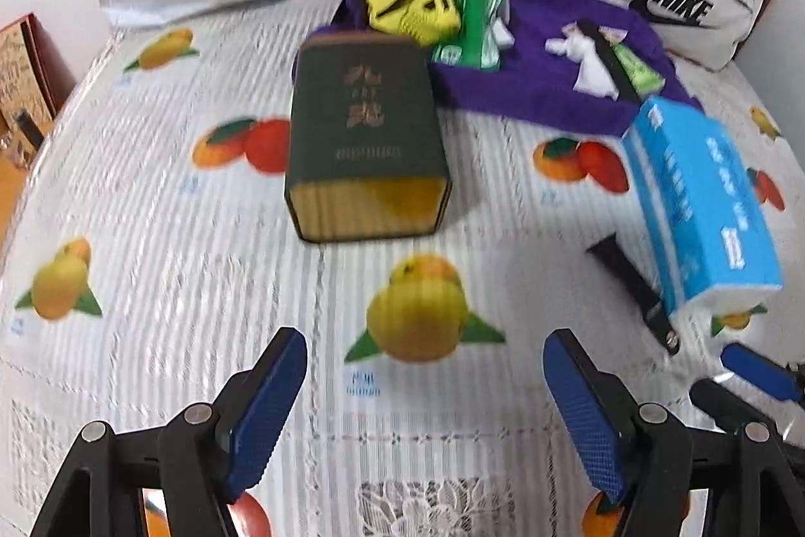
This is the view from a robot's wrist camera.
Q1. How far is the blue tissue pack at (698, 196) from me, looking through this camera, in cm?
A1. 20.9 centimeters.

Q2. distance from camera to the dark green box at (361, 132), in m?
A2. 0.187 meters.

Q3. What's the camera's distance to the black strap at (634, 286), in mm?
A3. 231 millimeters.

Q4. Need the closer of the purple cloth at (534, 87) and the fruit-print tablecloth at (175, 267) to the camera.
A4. The fruit-print tablecloth.

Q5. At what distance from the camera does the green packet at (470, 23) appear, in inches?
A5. 11.2 inches.

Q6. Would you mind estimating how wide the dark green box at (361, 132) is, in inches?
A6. 3.0 inches.

